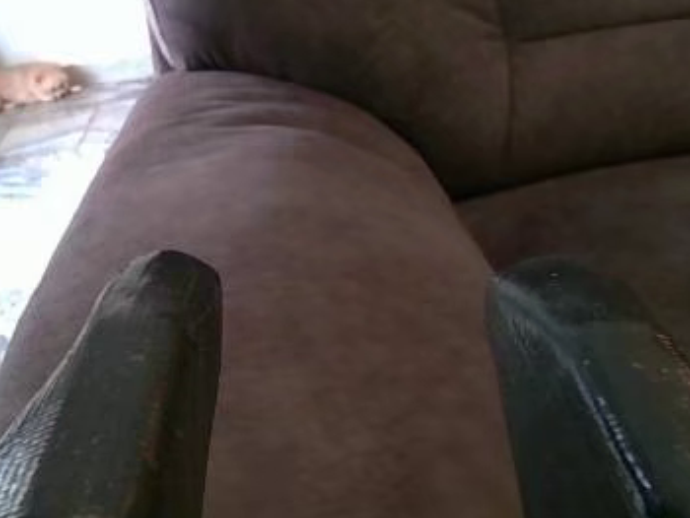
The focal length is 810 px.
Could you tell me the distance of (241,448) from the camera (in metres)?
0.258

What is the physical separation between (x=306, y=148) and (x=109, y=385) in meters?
0.465

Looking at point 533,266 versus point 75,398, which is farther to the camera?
point 533,266

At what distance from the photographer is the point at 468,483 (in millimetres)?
263

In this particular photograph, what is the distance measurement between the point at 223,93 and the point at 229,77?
0.038 meters

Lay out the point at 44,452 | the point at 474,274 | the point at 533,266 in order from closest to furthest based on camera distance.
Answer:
the point at 44,452 → the point at 533,266 → the point at 474,274

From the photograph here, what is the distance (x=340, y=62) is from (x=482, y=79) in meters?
0.125

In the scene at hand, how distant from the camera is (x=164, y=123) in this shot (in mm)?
597

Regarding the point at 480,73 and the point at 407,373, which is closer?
the point at 407,373

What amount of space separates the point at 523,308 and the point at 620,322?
13 mm

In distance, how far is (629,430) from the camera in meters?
0.065

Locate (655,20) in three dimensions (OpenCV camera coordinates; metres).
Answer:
(0.278, -0.214, 0.717)

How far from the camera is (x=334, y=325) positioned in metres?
0.319

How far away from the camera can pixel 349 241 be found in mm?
393

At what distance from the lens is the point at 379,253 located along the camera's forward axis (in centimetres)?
39.1

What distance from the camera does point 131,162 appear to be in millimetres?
532

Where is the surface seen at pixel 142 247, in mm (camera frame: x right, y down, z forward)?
(-98, -6, 383)

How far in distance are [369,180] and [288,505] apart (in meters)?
0.294

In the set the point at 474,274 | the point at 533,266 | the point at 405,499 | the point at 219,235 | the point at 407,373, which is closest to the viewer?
the point at 533,266

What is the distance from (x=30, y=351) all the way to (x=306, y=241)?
135mm

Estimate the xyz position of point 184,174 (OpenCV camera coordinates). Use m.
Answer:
(-0.097, -0.052, 0.476)

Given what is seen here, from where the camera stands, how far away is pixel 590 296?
8.5 centimetres
